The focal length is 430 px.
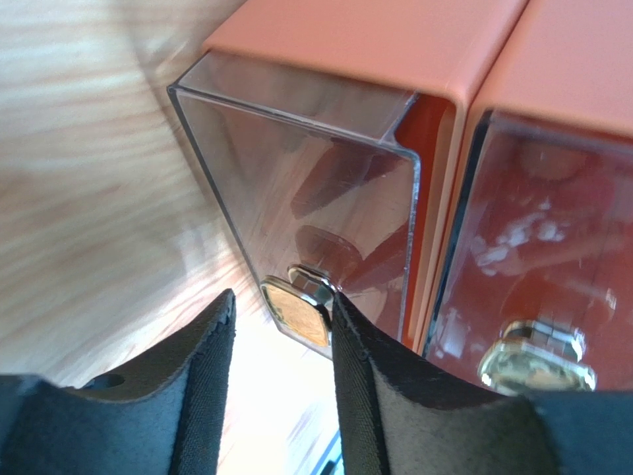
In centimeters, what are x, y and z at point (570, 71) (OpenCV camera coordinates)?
(5.0, -3.2, 8.8)

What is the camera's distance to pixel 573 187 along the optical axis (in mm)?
90

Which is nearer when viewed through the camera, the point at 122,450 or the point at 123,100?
the point at 122,450

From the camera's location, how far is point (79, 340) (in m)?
0.12

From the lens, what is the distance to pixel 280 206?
0.13 m

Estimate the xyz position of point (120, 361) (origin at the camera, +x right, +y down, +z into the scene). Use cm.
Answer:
(-6.5, 4.1, 13.6)

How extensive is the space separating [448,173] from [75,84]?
0.284ft

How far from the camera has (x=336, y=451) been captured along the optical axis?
58.5 centimetres

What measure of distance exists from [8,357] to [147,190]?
55 millimetres

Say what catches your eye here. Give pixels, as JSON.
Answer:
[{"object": "clear drawer", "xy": [301, 168]}]

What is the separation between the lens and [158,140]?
118 millimetres

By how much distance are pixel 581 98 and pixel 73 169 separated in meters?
0.11

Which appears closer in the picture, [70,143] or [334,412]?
[70,143]

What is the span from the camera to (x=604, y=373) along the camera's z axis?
0.446 feet

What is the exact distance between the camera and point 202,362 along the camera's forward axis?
0.08 m

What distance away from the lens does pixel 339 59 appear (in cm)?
9.8

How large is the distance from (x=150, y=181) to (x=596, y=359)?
0.14 metres

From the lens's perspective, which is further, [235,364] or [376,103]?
[235,364]
